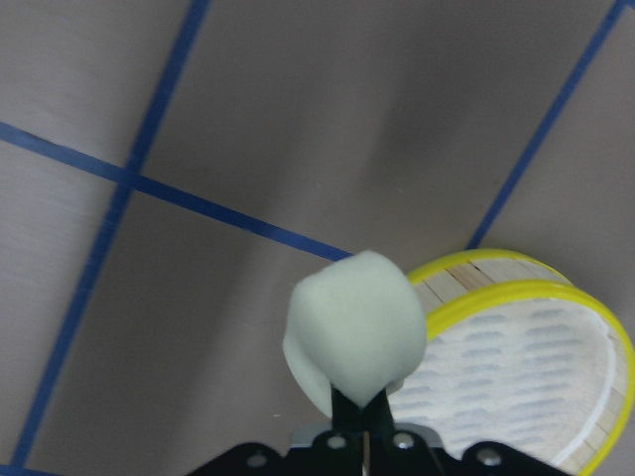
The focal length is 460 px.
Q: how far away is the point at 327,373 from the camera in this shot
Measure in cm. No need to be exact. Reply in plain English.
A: From the lens, the point at 327,373 is about 14 cm away.
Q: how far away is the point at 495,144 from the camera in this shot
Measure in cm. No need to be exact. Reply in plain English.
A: From the lens, the point at 495,144 is about 31 cm away.
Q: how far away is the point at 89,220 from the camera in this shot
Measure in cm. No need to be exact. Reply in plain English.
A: From the lens, the point at 89,220 is about 29 cm away.
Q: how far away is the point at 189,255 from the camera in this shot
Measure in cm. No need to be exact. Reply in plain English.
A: From the lens, the point at 189,255 is about 31 cm away.
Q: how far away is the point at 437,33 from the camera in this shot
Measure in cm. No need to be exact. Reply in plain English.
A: From the lens, the point at 437,33 is about 28 cm away.
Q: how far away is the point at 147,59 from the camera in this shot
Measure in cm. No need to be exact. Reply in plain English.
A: From the lens, the point at 147,59 is about 27 cm away.
